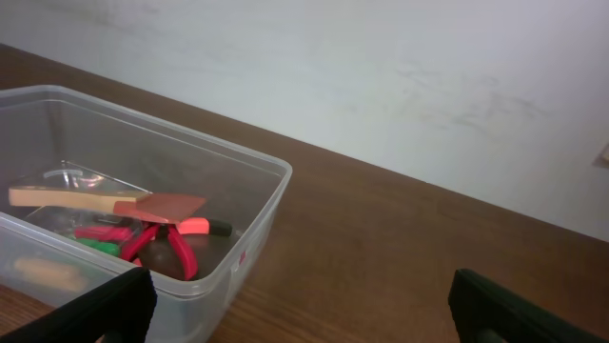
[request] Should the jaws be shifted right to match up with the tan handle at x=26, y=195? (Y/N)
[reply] N
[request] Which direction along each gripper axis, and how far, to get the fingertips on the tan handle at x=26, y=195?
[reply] 27.3 cm left / 7.7 cm down / 19.0 cm forward
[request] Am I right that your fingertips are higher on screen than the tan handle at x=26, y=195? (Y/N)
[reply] N
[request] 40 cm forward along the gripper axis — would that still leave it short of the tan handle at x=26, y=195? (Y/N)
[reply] N
